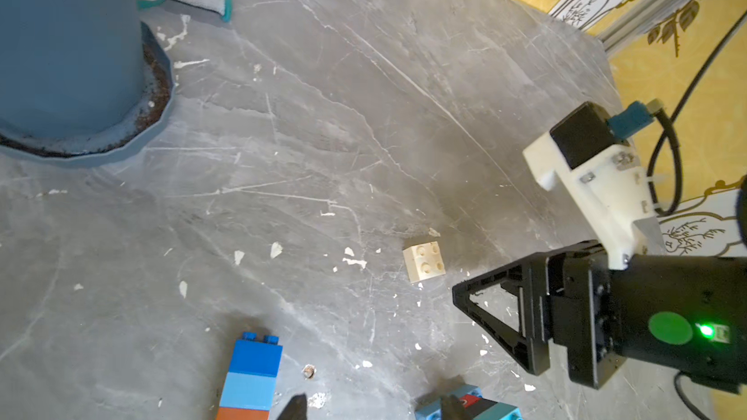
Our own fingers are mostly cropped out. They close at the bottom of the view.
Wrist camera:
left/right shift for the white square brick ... 5.4 centimeters right
